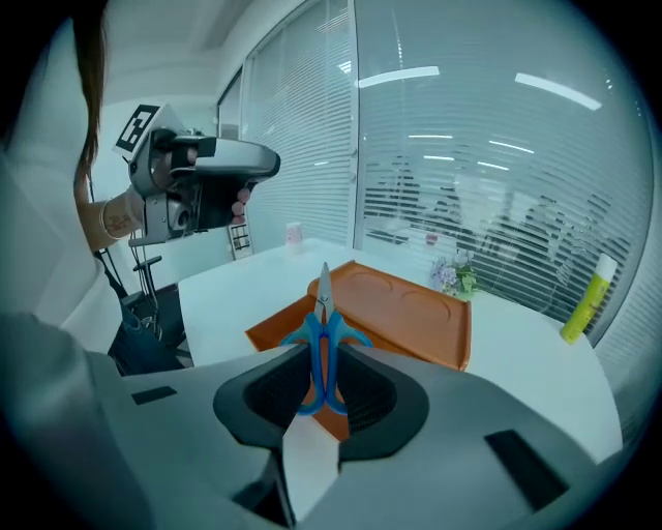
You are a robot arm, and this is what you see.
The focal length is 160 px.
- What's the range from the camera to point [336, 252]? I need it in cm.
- 61.5 centimeters
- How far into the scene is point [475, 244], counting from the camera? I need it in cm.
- 37.3 centimeters
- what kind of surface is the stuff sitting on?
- a white table
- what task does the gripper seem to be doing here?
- picking up or placing scissors
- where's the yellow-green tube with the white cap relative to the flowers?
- It's to the right of the flowers, near the glass with the blinds.
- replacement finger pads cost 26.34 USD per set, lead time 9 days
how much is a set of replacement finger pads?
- 26.34 USD
